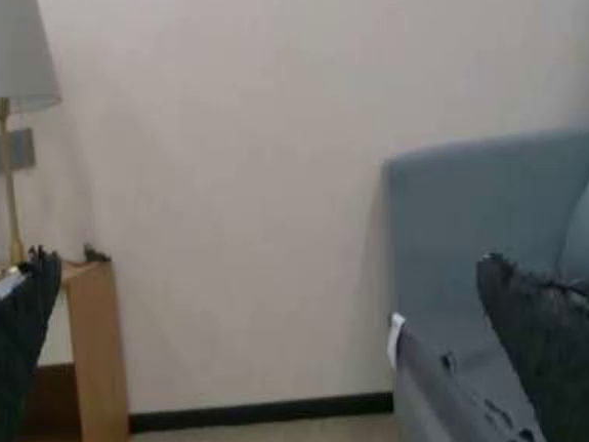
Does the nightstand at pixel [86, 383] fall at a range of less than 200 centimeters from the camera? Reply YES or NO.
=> YES
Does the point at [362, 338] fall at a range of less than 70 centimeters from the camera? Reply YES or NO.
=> NO
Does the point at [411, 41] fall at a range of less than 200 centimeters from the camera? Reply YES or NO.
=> YES
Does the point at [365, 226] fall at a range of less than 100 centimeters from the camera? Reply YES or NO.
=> NO
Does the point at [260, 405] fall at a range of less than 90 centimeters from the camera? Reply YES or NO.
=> NO
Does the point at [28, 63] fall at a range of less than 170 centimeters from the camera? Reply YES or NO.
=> YES
